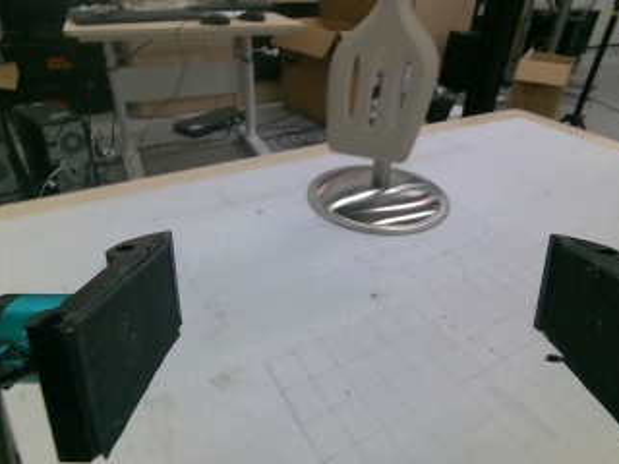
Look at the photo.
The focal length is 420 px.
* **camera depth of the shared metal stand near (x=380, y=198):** 0.43 metres.
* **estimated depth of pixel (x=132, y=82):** 1.81 metres.
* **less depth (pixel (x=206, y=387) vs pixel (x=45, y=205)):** Pixel (x=206, y=387).
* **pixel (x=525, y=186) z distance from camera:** 0.48 metres.
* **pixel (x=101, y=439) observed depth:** 0.06 metres.
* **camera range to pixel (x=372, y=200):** 0.43 metres.
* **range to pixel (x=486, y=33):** 1.46 metres.
